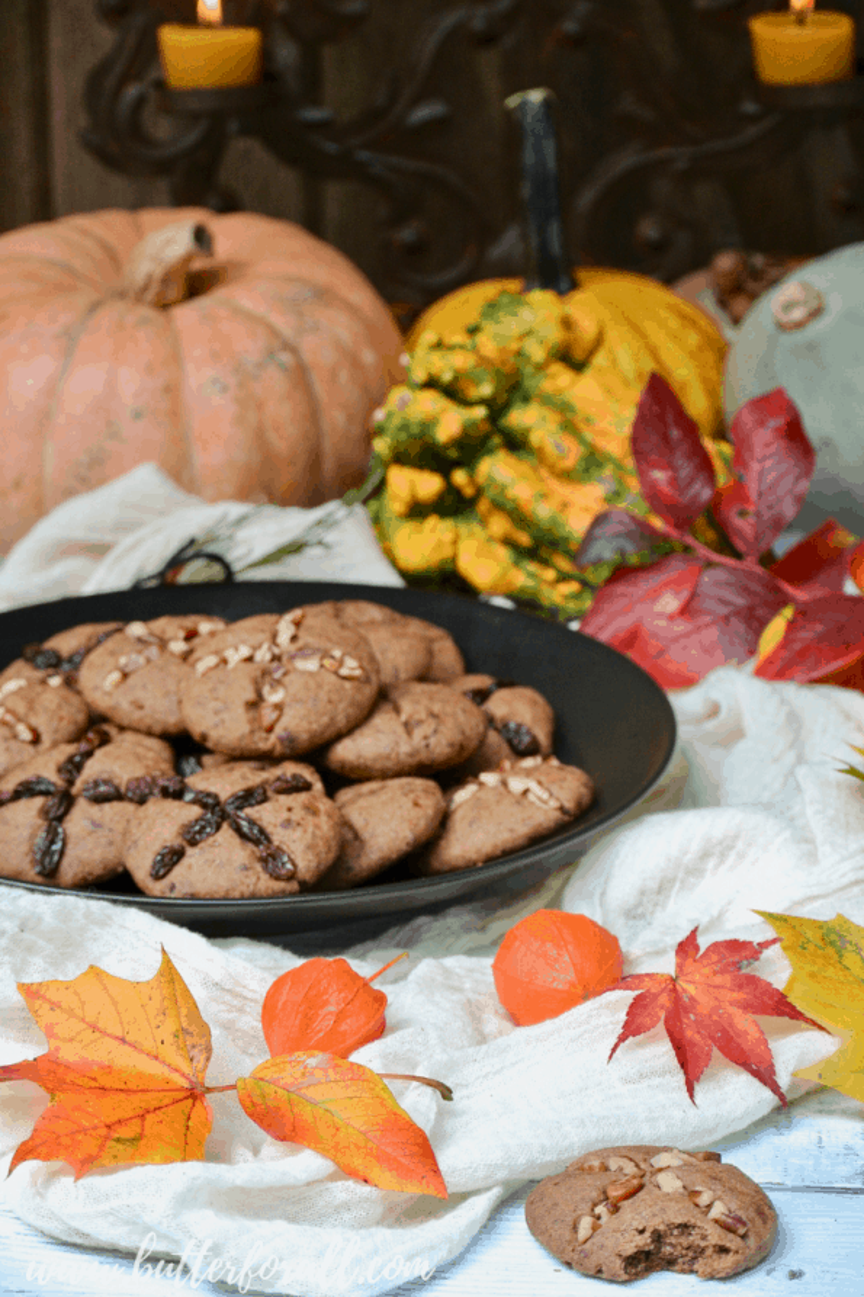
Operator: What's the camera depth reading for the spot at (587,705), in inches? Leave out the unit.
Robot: 30.5
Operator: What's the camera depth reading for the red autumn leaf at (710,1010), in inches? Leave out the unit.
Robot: 23.4
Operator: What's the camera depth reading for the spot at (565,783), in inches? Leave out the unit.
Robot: 27.5
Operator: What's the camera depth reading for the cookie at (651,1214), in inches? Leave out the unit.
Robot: 21.0
